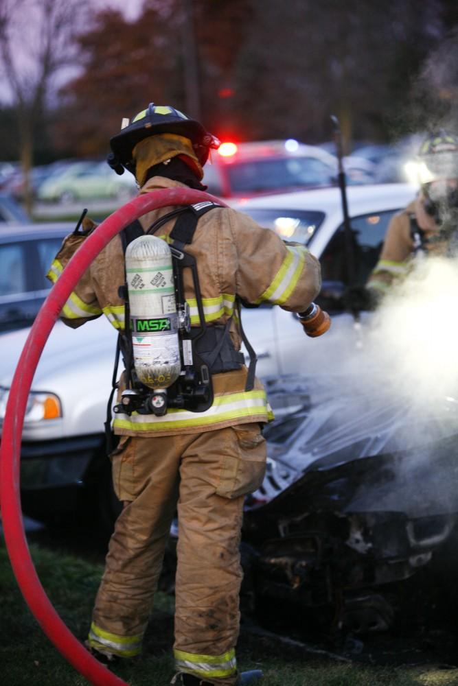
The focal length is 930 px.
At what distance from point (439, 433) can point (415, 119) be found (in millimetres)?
2693

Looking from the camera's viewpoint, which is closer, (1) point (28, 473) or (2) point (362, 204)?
(1) point (28, 473)

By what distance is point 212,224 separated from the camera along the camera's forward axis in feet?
10.2

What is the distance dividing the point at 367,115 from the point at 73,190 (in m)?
10.1

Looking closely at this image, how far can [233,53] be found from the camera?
29219 millimetres

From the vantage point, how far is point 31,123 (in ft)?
68.0

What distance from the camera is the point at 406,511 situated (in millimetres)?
3561

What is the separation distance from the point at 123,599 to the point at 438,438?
1.43 meters

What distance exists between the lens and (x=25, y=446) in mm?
4883

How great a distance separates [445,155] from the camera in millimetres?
5191

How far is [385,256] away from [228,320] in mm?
2409

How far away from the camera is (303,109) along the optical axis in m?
30.2

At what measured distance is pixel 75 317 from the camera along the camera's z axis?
11.1ft

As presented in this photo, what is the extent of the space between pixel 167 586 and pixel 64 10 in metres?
13.9

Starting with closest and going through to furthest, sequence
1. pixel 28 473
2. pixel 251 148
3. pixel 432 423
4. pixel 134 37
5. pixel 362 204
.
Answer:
pixel 432 423
pixel 28 473
pixel 362 204
pixel 251 148
pixel 134 37

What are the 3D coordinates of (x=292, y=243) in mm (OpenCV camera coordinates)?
(230, -361, 3342)

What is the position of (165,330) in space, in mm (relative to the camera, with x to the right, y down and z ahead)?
(-204, -41, 2994)

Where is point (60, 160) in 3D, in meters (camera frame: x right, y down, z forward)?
(-8.10, -8.81, 44.56)

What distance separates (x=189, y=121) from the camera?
10.6 feet

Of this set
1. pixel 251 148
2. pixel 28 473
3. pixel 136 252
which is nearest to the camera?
pixel 136 252

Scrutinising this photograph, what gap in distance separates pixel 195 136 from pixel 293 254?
580 millimetres

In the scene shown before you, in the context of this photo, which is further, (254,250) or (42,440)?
(42,440)
